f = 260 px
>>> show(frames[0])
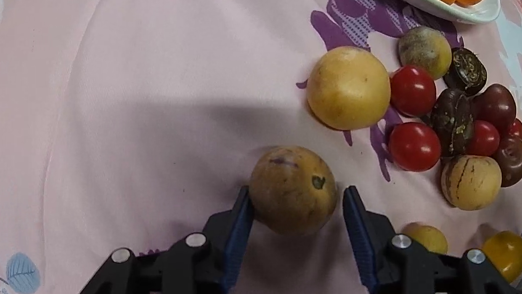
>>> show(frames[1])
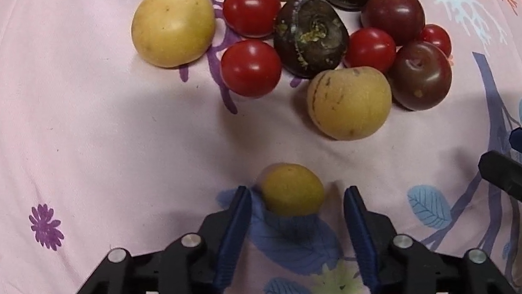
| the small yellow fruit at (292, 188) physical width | 3.0 centimetres |
